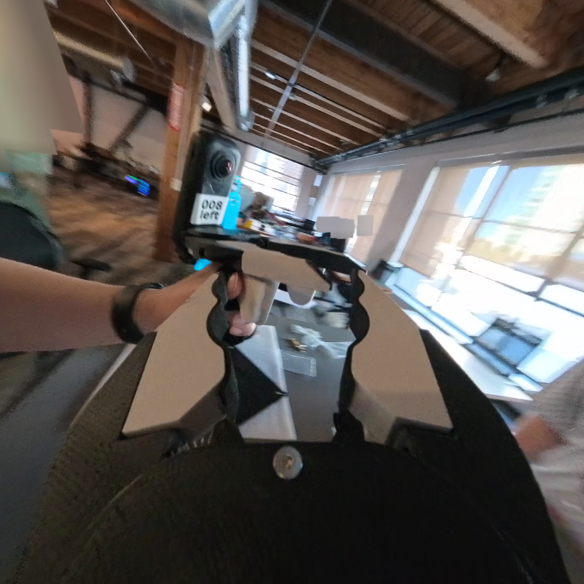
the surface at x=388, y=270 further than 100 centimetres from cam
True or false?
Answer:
True.
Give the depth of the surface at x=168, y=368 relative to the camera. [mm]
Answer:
75
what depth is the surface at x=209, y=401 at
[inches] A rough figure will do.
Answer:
3
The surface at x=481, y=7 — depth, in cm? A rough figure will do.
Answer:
193
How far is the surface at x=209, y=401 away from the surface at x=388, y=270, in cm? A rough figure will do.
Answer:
353
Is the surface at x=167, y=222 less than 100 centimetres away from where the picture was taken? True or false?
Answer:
False.
